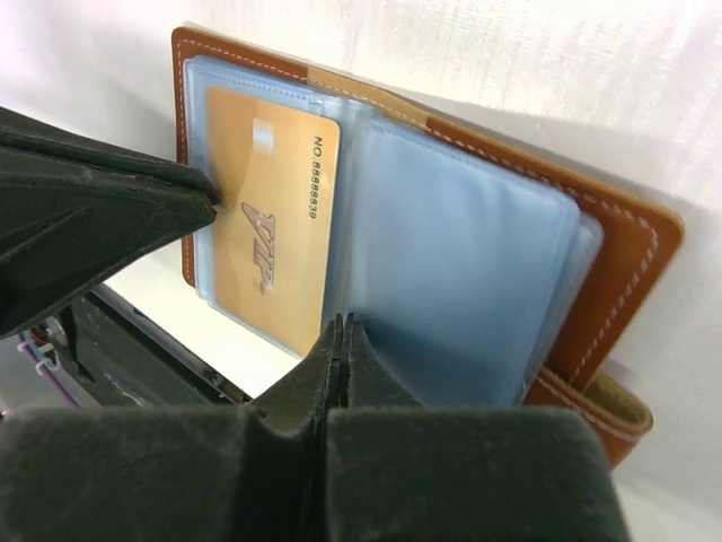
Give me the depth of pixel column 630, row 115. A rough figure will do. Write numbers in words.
eighty-eight millimetres
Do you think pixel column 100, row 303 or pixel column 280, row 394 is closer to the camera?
pixel column 280, row 394
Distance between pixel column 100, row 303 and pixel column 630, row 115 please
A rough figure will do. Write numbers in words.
three hundred twenty-eight millimetres
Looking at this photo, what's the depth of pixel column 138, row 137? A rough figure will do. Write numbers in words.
one hundred ninety-one millimetres
